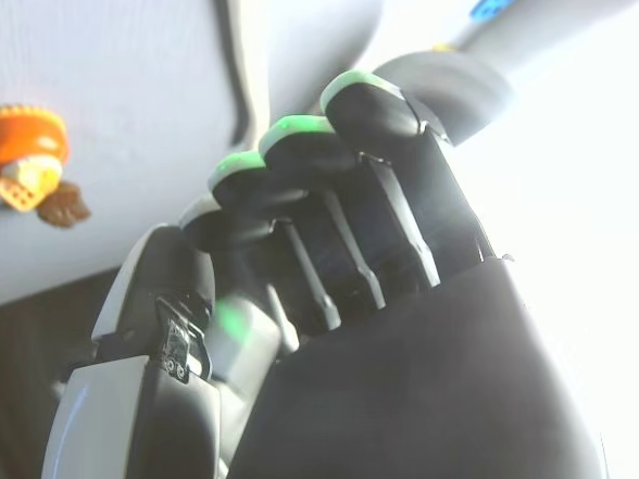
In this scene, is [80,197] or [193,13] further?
[80,197]

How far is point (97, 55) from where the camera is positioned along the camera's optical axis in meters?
0.219

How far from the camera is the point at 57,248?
456 millimetres

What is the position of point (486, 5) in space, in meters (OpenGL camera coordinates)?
(0.182, 0.255, -0.382)

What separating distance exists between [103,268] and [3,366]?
0.672 feet

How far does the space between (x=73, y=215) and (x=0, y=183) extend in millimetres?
98

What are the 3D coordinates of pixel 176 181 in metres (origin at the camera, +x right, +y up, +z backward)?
(-0.174, 0.070, -0.440)

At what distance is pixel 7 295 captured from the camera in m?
0.529

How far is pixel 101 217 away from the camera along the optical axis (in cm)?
43.5

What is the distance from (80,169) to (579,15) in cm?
53.0

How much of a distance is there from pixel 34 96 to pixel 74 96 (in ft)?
0.074

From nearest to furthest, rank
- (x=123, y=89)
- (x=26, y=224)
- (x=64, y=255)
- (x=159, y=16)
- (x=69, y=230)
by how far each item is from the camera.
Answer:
(x=159, y=16), (x=123, y=89), (x=26, y=224), (x=69, y=230), (x=64, y=255)

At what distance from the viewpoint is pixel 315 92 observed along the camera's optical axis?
39.4 cm

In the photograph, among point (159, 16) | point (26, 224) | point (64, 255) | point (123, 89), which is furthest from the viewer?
point (64, 255)

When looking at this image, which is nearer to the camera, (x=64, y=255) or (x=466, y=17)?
(x=466, y=17)

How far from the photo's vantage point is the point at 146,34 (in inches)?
8.70

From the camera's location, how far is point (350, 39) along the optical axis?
0.331 meters

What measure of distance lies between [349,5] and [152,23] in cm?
15.2

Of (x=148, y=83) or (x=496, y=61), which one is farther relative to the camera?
(x=496, y=61)

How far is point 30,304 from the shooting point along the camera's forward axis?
585mm

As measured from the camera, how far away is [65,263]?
525 mm

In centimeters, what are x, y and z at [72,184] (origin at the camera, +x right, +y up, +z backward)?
(-22.9, 5.1, -33.5)

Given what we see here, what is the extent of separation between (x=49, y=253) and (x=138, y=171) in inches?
7.97
